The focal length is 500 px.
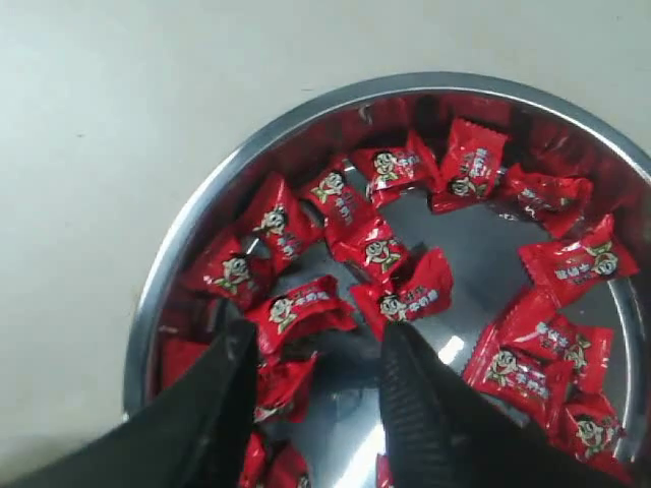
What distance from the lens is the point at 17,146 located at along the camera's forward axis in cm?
23.0

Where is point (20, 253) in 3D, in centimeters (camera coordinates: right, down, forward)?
(-13.4, 1.4, 22.4)

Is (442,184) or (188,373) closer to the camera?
(188,373)

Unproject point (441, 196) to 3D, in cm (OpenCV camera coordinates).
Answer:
(5.4, -1.1, 22.7)

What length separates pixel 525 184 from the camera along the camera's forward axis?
0.21 metres

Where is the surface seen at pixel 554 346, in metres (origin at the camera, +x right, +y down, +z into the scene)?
(0.096, 0.052, 0.210)

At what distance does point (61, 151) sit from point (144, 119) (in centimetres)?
4.0

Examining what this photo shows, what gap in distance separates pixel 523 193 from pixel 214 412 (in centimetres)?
17.6

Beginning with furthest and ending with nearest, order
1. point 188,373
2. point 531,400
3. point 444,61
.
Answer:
point 444,61, point 531,400, point 188,373

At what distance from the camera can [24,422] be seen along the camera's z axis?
21.5cm

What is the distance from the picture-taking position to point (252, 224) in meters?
0.21

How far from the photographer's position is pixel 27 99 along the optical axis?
0.763 ft

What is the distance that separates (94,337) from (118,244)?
0.04 m

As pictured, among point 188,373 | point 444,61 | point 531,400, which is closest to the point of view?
point 188,373

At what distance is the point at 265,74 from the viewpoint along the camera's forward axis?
0.778ft

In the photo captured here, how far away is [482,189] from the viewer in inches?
8.58

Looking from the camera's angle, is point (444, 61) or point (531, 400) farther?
point (444, 61)

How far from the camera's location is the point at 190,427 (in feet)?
0.24

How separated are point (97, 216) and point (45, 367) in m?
0.07

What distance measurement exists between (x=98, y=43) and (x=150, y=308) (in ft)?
0.44

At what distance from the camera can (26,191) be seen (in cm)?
22.7

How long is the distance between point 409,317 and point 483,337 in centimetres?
3.8

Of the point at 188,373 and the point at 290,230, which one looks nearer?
the point at 188,373
